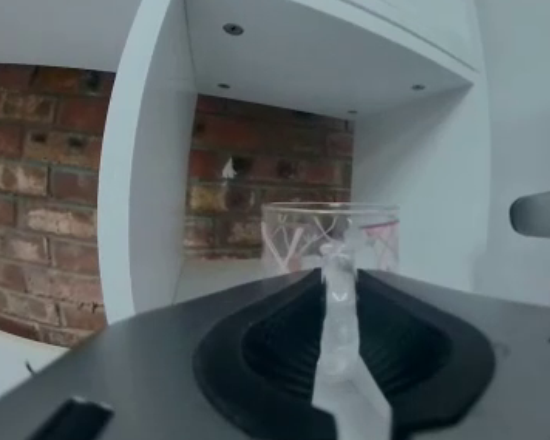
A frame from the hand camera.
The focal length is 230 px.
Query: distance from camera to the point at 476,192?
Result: ~16.6cm
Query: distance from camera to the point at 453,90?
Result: ~16.5cm
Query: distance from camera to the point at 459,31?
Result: ~14.2cm
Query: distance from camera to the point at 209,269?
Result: ~32.8cm
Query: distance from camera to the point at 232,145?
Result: ~40.3cm
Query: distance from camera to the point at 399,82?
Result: ~17.8cm
